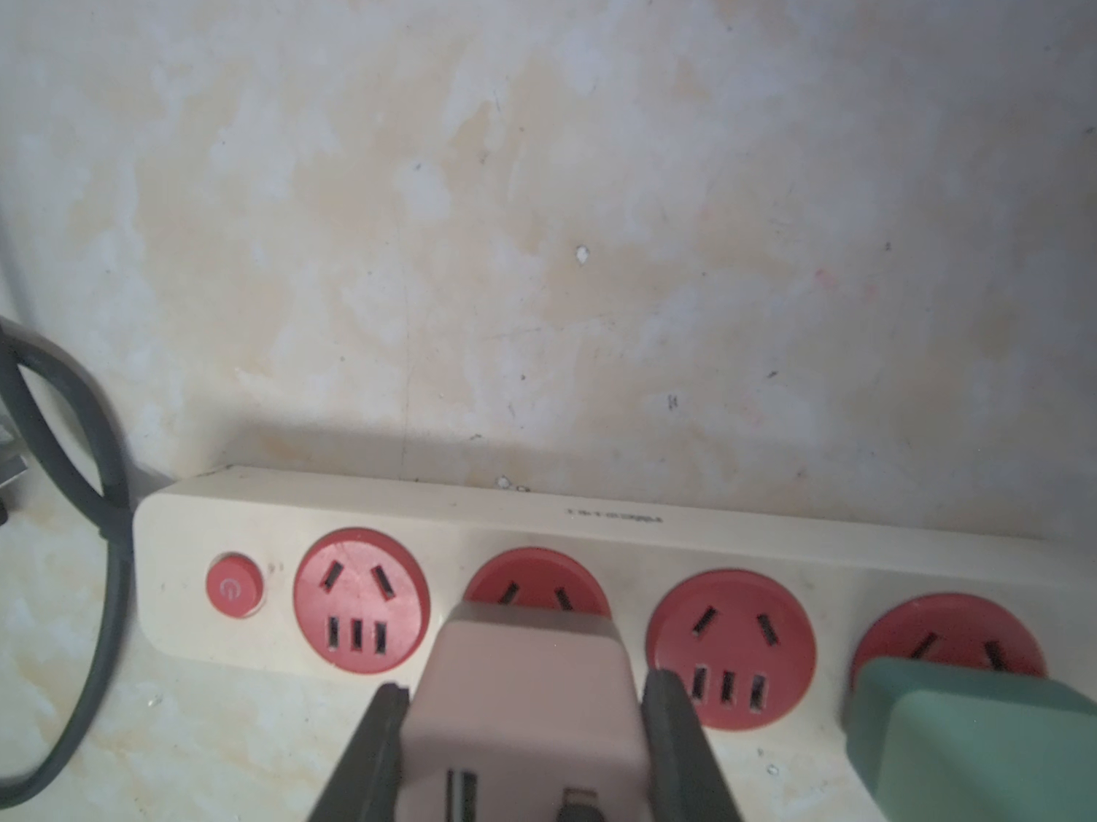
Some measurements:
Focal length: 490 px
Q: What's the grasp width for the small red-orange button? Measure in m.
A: Something like 0.014 meters.
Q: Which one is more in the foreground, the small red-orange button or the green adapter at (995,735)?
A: I'd say the green adapter.
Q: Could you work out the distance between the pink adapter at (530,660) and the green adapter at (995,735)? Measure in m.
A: 0.075 meters or so.
